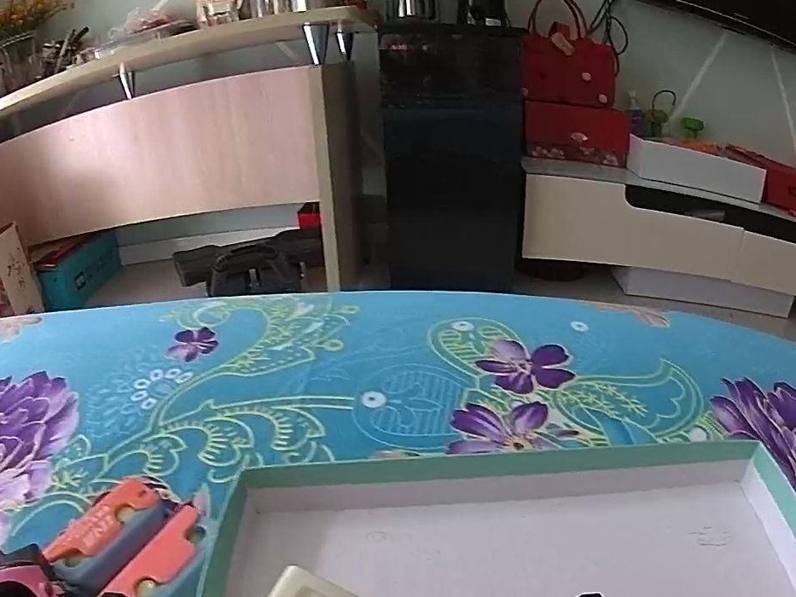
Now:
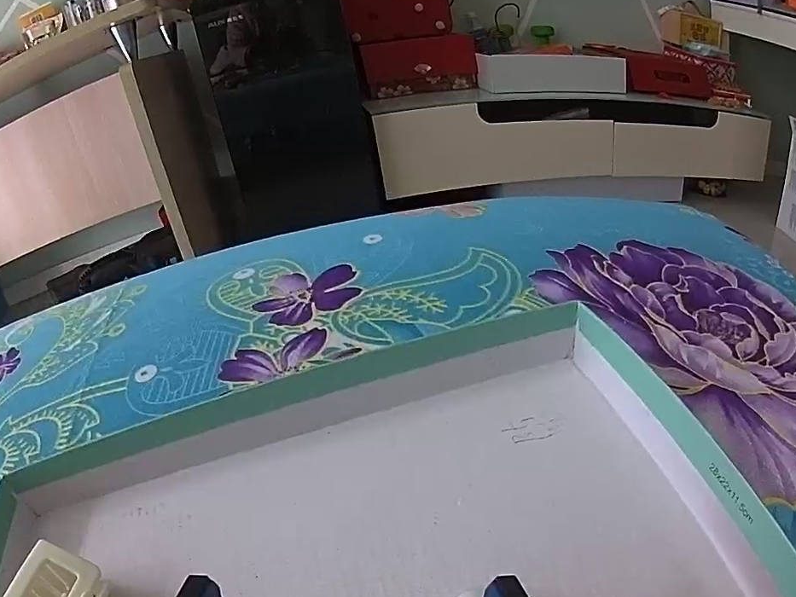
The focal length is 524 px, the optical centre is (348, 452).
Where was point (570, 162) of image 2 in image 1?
[697, 260]
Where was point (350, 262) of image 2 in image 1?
[562, 344]
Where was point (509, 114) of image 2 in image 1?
[652, 202]
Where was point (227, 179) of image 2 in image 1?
[371, 199]
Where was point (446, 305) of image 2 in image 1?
[646, 410]
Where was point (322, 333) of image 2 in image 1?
[543, 407]
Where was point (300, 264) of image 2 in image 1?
[516, 333]
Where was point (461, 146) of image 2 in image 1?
[603, 223]
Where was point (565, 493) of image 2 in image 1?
[731, 592]
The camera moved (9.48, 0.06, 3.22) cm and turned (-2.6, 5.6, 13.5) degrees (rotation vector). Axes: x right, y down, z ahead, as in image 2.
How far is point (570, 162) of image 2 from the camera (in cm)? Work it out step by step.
Match in image 1: (697, 260)
Lens distortion: too large to triangulate
Depth by eye ≈ 113.2 cm
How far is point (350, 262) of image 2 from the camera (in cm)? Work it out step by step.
Match in image 1: (562, 344)
Lens distortion: too large to triangulate
Depth by eye ≈ 32.8 cm
